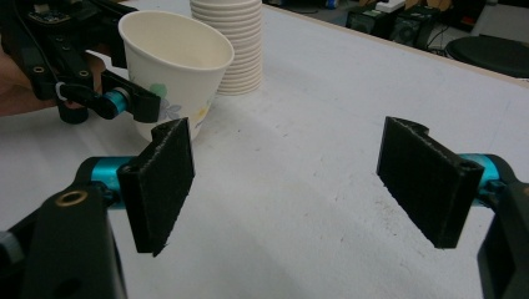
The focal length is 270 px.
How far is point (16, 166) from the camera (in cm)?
22.5
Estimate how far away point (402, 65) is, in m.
0.367
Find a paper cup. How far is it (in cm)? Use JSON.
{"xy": [179, 52], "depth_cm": 21.6}
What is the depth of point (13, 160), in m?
0.230
